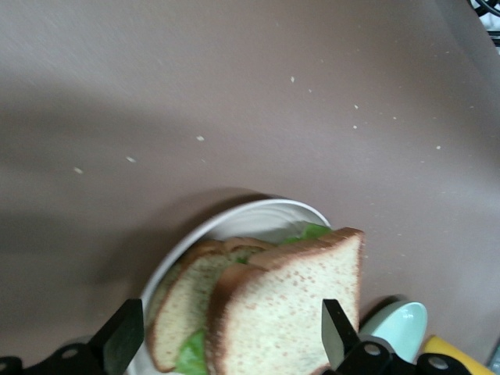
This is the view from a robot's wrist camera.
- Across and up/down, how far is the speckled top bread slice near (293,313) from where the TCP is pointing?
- right 39 mm; down 28 mm
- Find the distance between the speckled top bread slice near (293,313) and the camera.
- about 211 mm
